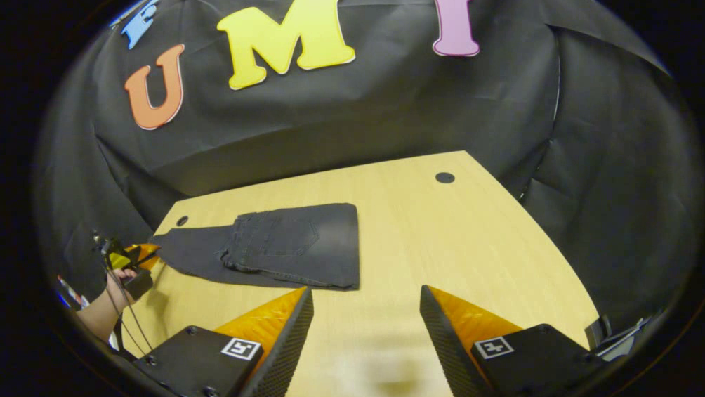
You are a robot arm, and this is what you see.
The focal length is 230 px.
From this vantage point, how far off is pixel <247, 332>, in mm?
85mm

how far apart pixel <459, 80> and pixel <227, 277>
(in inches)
32.8in

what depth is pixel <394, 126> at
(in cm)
62.0cm

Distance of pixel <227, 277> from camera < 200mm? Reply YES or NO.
NO

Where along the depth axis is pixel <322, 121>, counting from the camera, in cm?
58.3cm

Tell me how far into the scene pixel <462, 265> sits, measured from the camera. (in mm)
351mm

